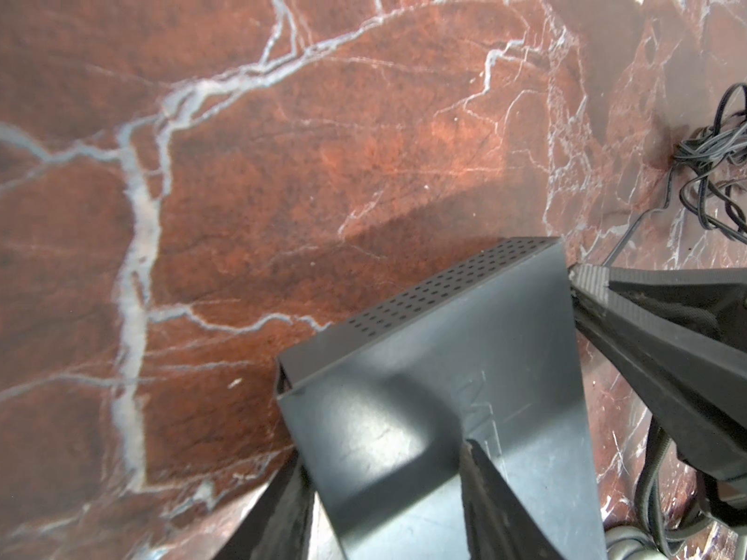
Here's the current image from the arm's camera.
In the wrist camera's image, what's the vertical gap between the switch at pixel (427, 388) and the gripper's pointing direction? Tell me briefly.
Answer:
2.3cm up in the wrist view.
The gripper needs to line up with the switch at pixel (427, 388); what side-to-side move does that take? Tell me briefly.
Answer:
Something like 1.2cm to the right.
